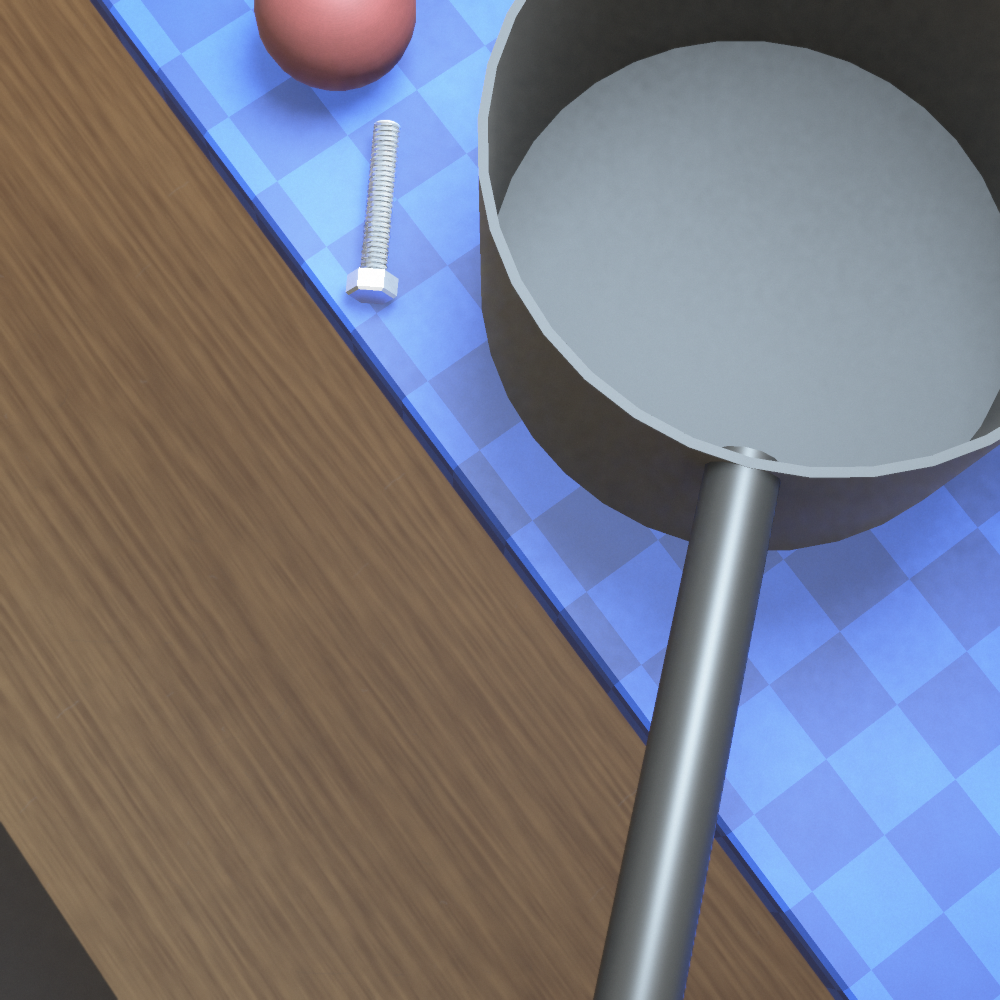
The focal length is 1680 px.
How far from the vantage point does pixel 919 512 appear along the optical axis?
0.583 m

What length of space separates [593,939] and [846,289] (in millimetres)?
800

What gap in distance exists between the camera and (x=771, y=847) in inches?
21.86

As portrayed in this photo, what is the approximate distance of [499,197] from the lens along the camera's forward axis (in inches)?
23.16

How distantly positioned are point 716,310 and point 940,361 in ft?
0.265

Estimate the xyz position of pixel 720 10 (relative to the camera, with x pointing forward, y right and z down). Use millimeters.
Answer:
(597, 78, -174)

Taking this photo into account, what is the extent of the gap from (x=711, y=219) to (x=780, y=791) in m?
0.203

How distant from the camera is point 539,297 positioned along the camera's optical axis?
23.35 inches

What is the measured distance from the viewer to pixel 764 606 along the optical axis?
574 mm

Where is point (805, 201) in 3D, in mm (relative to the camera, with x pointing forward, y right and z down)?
(604, 110, -107)

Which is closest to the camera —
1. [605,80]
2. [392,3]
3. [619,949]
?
[619,949]

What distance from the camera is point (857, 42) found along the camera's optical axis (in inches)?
23.79

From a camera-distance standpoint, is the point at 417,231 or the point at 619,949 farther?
the point at 417,231

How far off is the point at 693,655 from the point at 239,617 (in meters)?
0.926

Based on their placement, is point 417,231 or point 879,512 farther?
point 417,231

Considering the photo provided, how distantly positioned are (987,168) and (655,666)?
0.216 meters

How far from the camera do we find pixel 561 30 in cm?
54.9

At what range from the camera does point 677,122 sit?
61.0 cm

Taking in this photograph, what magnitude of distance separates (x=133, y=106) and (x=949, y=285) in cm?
99.0

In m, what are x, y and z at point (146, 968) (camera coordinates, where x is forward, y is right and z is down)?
(1.268, -0.266, 0.353)

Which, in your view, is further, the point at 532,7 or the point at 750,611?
the point at 532,7

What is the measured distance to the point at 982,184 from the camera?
23.93 inches

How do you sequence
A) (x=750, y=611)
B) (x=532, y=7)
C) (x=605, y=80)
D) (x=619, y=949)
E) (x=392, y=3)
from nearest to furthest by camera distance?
(x=619, y=949), (x=750, y=611), (x=532, y=7), (x=392, y=3), (x=605, y=80)
